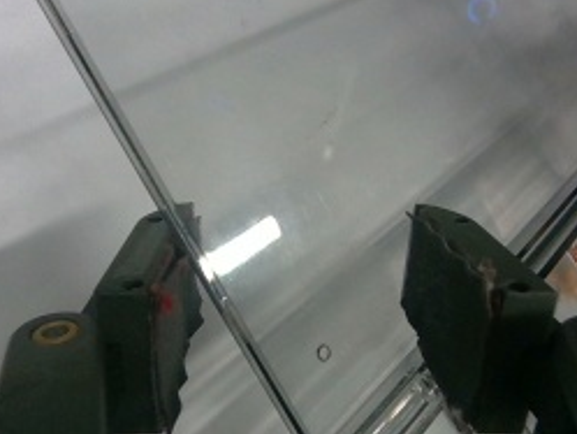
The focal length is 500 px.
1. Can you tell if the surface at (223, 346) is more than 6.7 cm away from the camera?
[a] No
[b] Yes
[b]
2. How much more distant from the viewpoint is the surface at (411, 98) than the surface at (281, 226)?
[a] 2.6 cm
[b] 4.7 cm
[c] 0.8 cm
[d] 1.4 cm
[b]
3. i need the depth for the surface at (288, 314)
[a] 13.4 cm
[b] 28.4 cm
[a]
